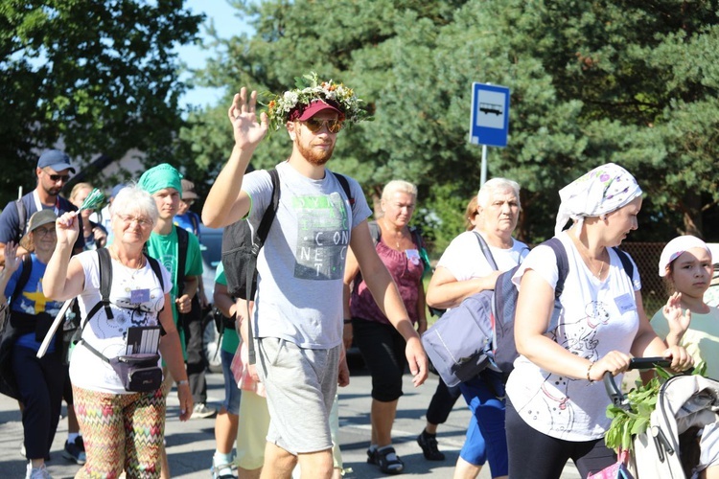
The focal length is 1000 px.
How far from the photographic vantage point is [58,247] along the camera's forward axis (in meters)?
4.64

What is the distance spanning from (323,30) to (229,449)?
22614 mm

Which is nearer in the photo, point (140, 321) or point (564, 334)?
point (564, 334)

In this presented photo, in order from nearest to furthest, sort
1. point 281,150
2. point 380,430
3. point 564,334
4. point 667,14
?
1. point 564,334
2. point 380,430
3. point 667,14
4. point 281,150

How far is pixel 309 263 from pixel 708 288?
242cm

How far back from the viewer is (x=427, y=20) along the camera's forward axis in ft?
70.9

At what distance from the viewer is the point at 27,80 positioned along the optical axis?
29.8 metres

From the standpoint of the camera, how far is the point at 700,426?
376cm

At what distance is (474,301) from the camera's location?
554cm

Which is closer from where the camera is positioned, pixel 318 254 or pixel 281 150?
pixel 318 254

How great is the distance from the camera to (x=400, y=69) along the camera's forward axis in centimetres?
2017

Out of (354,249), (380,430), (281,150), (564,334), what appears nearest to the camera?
(564,334)

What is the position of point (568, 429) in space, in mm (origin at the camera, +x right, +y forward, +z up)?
(829, 3971, -753)

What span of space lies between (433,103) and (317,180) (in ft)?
50.1

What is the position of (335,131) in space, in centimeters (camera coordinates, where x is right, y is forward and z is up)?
(-11, 448, 48)

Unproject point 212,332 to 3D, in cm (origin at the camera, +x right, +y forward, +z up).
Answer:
(-185, 1259, -117)

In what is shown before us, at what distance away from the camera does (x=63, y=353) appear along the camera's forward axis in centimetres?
663

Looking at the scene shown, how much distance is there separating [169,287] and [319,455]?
150 cm

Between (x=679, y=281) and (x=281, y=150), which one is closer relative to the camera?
(x=679, y=281)

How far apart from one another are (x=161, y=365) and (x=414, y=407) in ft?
17.4

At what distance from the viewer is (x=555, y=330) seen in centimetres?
391

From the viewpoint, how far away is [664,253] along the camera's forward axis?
5.08m

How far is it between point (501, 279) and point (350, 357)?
28.2ft
